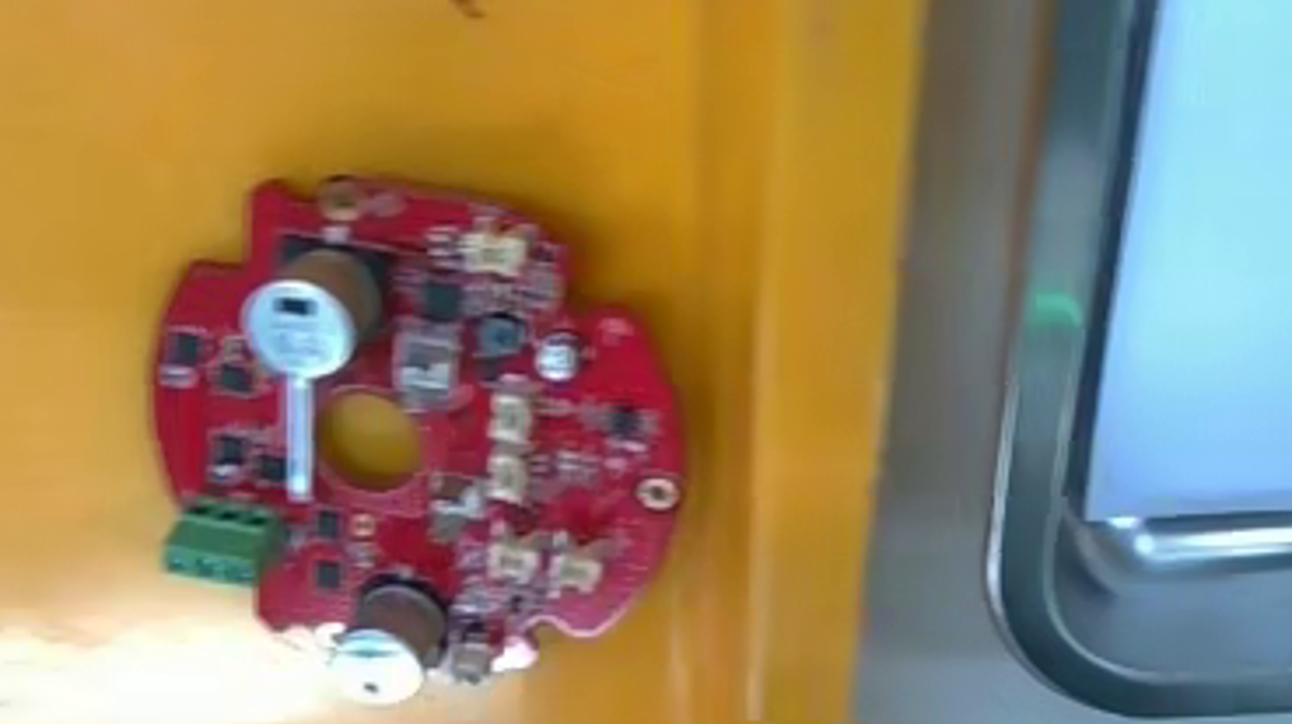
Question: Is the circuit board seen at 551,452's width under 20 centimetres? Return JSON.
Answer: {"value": true}

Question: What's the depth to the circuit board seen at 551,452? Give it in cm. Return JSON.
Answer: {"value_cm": 23.2}

